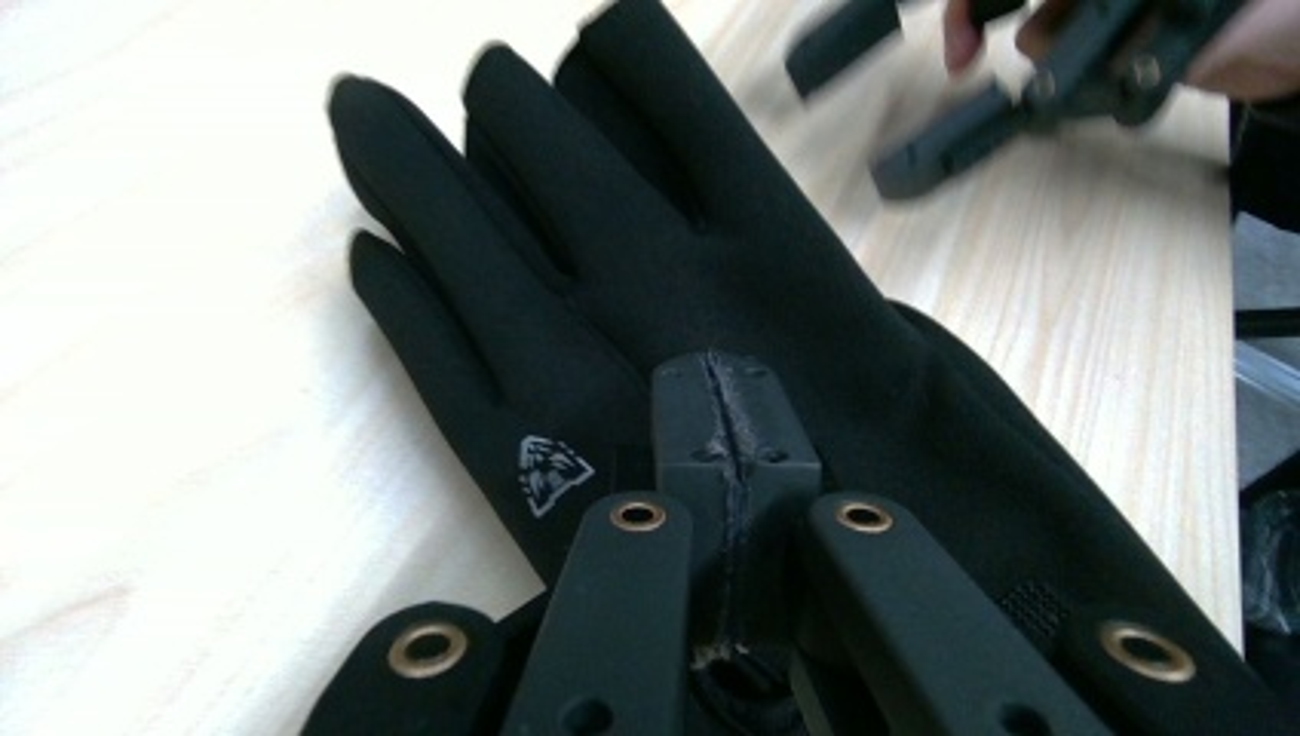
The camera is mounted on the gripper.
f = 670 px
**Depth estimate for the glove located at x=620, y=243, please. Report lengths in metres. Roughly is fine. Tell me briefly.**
0.18 m, roughly.

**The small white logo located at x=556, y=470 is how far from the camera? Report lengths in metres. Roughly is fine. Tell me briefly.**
Approximately 0.14 m.

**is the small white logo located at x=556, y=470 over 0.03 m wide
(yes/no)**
No

